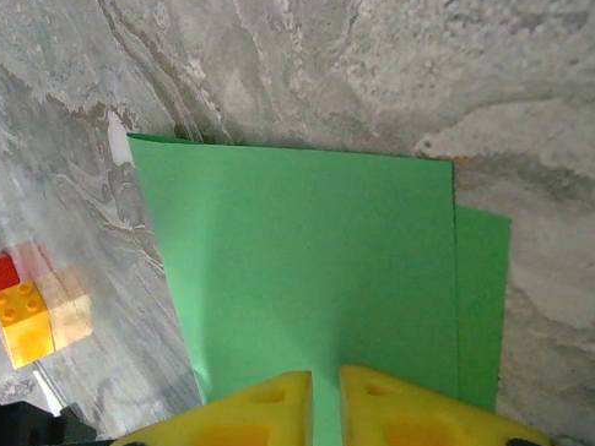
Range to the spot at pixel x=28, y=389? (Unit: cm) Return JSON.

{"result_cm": 71.0}

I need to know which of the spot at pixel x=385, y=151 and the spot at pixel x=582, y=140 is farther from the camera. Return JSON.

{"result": "spot at pixel x=385, y=151"}

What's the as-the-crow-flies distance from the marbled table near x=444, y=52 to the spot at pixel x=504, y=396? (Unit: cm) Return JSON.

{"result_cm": 4.8}

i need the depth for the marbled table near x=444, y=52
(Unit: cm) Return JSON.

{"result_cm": 5.5}

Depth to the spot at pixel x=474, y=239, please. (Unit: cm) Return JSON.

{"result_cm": 6.1}

